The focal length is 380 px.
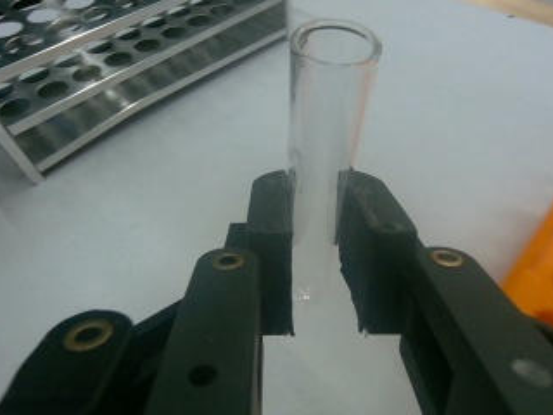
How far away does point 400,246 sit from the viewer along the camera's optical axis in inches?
2.92

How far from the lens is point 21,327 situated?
7.33 inches

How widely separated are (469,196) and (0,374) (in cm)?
26.0

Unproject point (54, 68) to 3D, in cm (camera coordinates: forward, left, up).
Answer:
(24.0, 14.0, 8.8)

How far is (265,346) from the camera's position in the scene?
0.174m

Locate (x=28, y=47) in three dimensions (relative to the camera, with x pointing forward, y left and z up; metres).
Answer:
(0.209, 0.136, 0.088)

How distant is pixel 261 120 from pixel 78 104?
0.401 ft

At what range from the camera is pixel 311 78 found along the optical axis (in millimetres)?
66

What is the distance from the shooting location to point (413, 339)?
2.88 inches

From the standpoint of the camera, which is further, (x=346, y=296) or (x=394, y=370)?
(x=346, y=296)

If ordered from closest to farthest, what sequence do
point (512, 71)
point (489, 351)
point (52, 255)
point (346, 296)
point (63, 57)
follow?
1. point (489, 351)
2. point (346, 296)
3. point (52, 255)
4. point (63, 57)
5. point (512, 71)

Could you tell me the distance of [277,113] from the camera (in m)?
0.280

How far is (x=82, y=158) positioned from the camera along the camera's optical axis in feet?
0.848

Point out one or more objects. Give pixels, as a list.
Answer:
- clear glass test tube [327, 121]

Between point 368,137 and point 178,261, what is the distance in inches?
5.95

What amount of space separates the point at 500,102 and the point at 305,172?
26.5cm

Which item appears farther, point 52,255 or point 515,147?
point 515,147

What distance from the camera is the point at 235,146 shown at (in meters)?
0.260
